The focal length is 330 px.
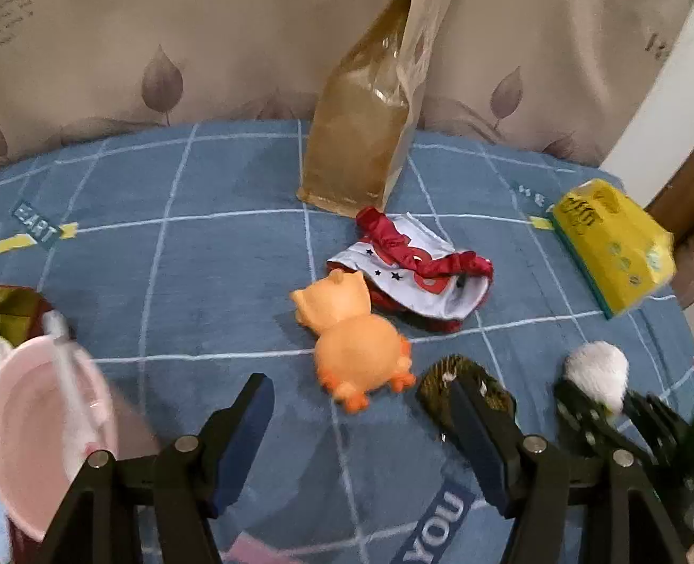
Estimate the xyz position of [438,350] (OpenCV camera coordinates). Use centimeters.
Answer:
(6.6, 5.0, 22.5)

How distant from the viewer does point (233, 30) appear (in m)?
0.257

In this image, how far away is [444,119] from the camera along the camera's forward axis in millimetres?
399

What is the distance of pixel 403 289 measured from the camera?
21.9cm

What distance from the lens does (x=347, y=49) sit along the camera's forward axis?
299mm

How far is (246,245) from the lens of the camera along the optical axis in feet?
0.818

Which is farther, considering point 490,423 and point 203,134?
point 203,134

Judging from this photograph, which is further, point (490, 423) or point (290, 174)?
point (290, 174)

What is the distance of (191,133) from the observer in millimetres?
321

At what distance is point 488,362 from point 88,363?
0.251 meters

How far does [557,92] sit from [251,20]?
0.422 metres

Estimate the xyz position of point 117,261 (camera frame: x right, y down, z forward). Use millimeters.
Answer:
(-189, -18, 220)

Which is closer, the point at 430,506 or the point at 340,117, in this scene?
the point at 430,506

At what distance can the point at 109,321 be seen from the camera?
0.192 m

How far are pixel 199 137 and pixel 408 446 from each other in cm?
36.5

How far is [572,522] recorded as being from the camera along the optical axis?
0.151 meters

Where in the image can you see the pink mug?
[44, 433]

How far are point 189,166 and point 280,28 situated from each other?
17.9 cm
